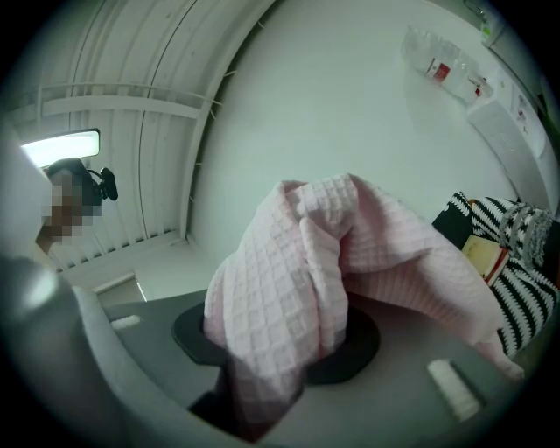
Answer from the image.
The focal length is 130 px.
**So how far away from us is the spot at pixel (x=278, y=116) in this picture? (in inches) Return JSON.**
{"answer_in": 40}

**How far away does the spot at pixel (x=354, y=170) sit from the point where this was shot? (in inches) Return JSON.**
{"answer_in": 32}

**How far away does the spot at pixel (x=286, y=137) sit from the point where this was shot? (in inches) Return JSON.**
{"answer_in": 41}

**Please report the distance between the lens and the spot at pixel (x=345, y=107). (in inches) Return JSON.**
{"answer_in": 28}

